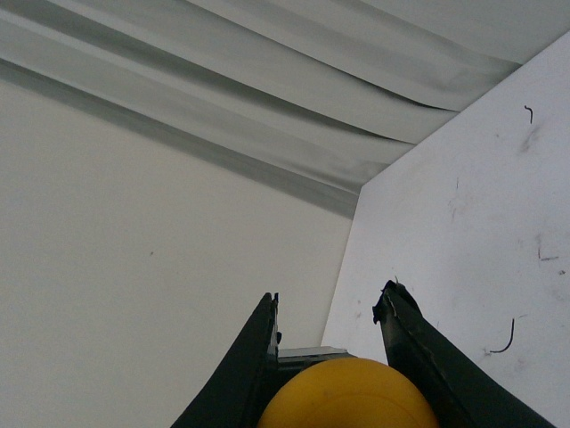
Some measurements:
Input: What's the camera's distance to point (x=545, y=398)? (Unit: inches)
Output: 11.4 inches
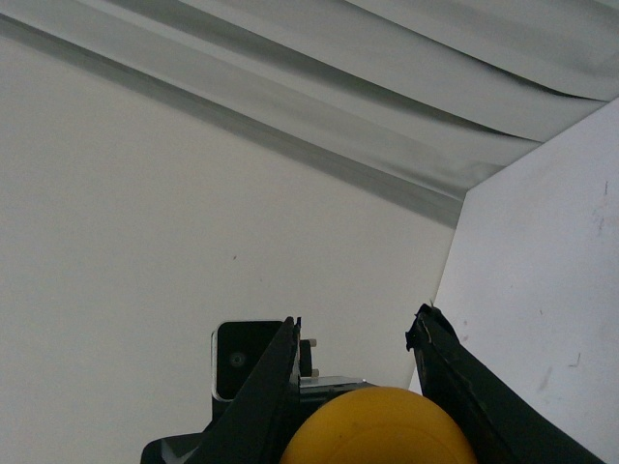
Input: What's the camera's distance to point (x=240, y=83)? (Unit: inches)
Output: 27.9 inches
